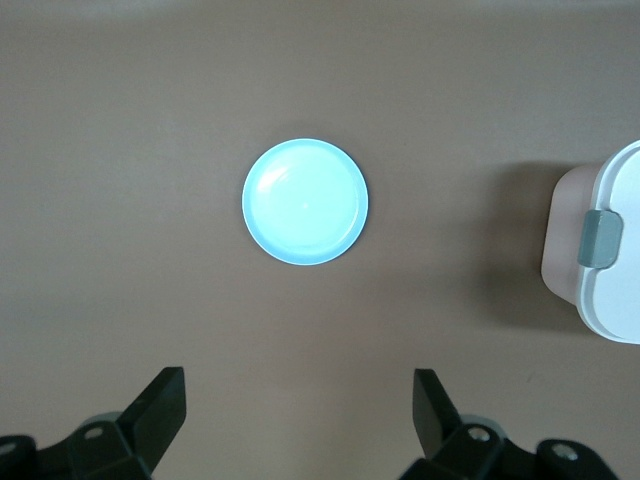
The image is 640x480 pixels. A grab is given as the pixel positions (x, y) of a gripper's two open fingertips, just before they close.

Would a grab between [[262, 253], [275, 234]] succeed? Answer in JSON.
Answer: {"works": true}

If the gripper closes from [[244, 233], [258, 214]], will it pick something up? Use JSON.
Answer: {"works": false, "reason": "slips"}

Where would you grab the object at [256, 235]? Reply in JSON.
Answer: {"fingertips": [[286, 272], [291, 235]]}

